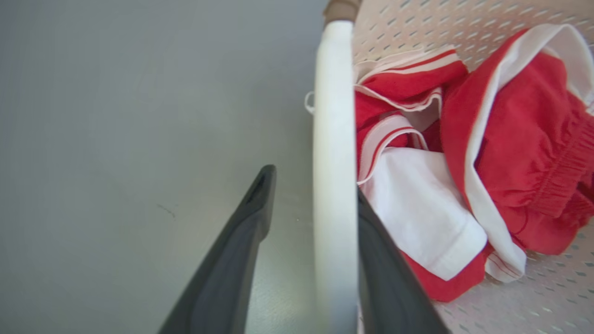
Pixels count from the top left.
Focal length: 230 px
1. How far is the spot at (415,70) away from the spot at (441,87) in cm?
Approximately 2.6 cm
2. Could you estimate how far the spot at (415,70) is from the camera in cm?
Approximately 15.8 cm
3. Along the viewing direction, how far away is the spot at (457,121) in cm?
Approximately 14.5 cm
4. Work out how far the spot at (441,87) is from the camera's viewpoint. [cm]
Approximately 16.4 cm
